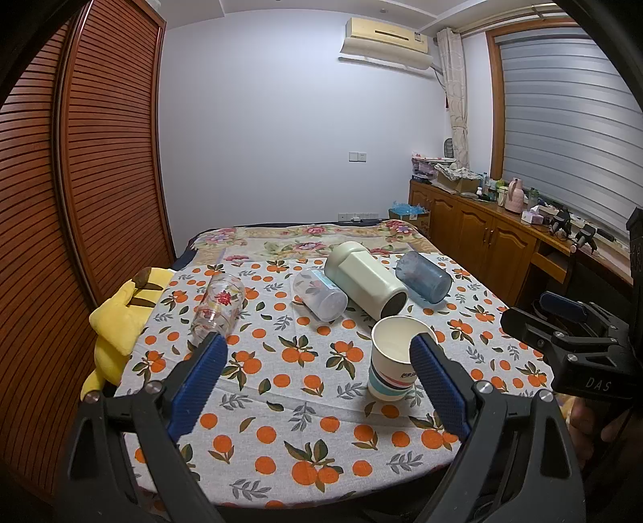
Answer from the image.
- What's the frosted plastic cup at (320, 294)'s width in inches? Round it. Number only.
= 2
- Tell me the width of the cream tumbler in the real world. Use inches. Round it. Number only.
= 3
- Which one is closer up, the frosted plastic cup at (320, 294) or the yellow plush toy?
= frosted plastic cup
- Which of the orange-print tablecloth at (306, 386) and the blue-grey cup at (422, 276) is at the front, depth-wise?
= orange-print tablecloth
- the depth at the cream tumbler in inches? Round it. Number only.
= 15
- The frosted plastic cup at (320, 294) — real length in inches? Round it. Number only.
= 4
